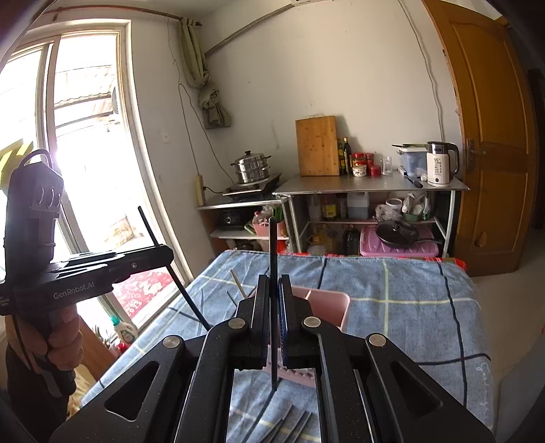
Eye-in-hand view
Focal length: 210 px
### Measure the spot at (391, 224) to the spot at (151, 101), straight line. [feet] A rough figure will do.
6

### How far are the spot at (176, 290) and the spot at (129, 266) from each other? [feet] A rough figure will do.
5

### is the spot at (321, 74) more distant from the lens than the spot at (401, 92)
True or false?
true

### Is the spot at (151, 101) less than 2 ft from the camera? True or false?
false

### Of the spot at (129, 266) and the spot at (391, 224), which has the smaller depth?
spot at (129, 266)

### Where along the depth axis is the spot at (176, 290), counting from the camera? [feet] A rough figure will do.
5

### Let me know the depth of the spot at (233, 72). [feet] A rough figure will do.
5

